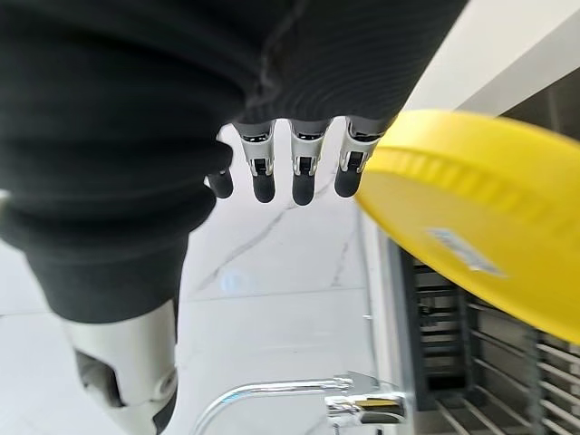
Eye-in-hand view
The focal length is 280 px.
Q1. The surface at (216, 422): how much farther than the surface at (176, 203)?
A1. 45 cm.

Q2. Range to the surface at (30, 363)?
A2. 53 cm.

Q3. Farther one, the surface at (551, 248) or the surface at (548, 324)?
A3. The surface at (548, 324).

